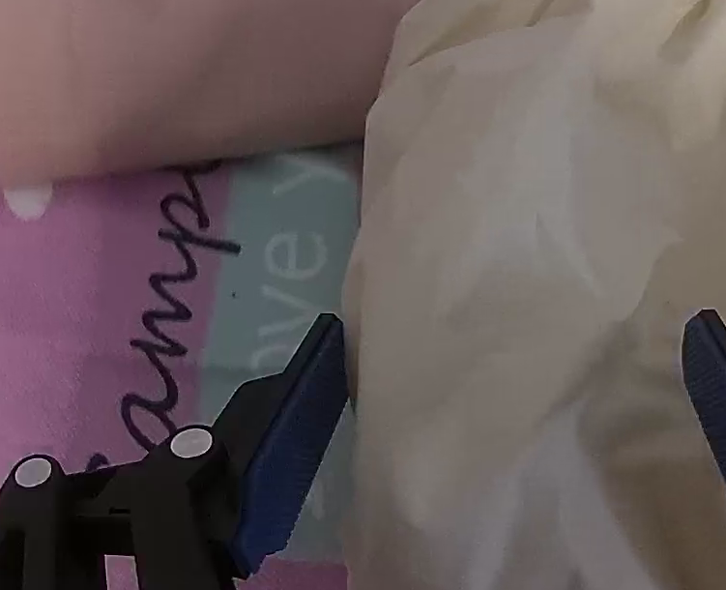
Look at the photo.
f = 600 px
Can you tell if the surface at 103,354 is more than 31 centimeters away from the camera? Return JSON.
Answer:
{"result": false}
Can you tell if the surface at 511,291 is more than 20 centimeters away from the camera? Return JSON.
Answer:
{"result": false}
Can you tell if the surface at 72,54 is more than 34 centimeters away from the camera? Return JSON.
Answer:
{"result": false}
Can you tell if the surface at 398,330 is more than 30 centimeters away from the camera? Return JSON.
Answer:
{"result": false}
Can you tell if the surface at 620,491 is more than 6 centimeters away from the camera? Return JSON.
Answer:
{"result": true}
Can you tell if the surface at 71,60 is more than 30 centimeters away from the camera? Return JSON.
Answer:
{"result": false}
